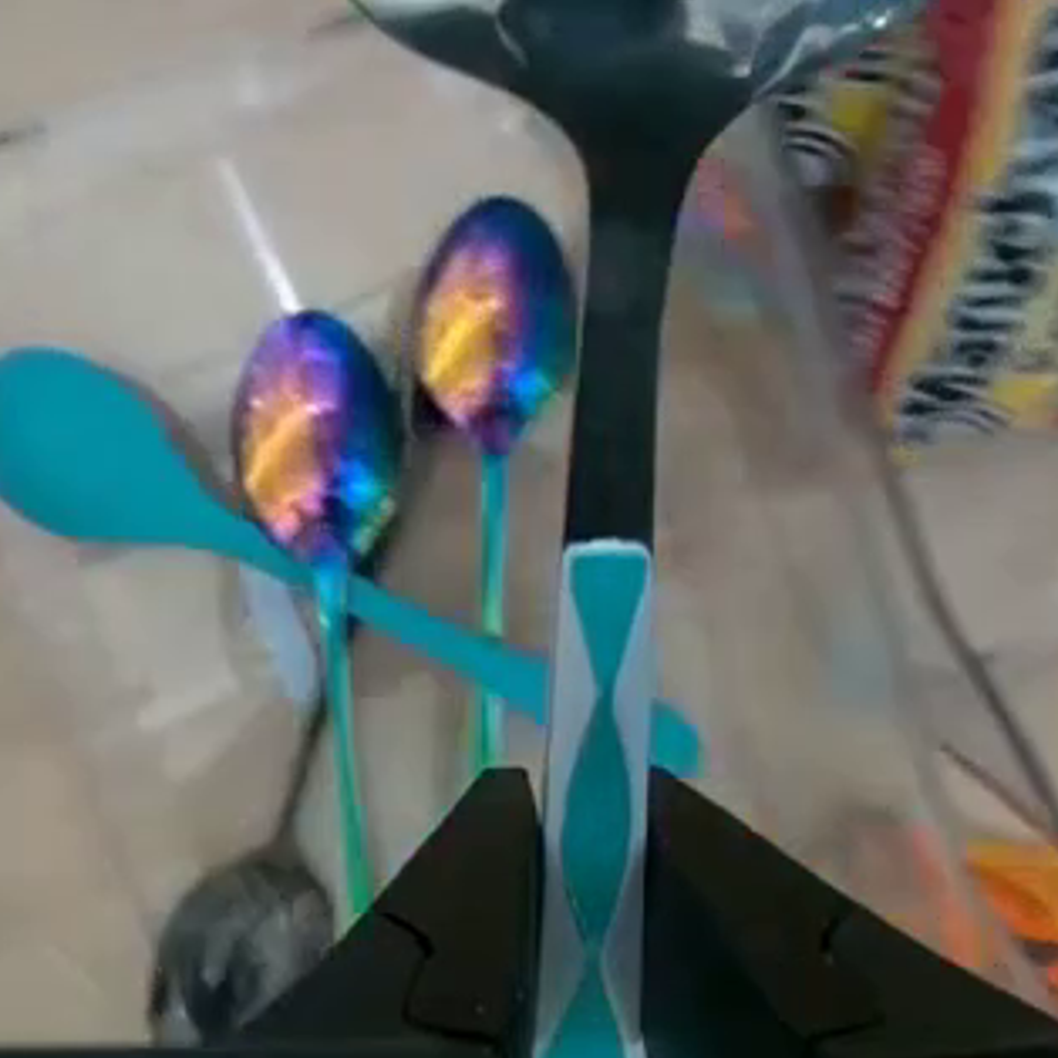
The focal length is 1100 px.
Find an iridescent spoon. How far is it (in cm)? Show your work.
Location: (496, 288)
Opposite edges: (493, 197), (493, 635)
Size in the image = 635 - 197 = 438 px
True size: about 9.1 cm
Depth = focal length * true size / size in the image = 1100 * 9.1 / 438 = 22.9 cm
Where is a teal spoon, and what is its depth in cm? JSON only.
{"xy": [85, 466], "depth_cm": 22.4}
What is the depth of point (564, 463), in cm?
24.3
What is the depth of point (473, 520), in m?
0.239
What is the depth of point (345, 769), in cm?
24.4
